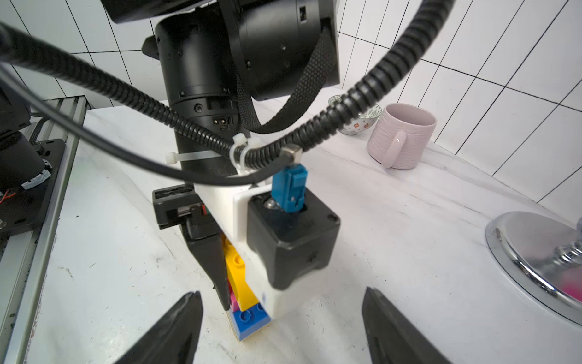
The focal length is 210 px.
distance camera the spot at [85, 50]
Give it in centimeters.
45.3 cm.
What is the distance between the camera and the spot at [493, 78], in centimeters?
42.3 cm.
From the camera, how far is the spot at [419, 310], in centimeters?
24.4 cm.
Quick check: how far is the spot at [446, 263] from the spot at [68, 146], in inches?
24.9 in.
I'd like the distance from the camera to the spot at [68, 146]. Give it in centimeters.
36.4 cm.
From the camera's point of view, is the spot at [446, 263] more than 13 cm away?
Yes.
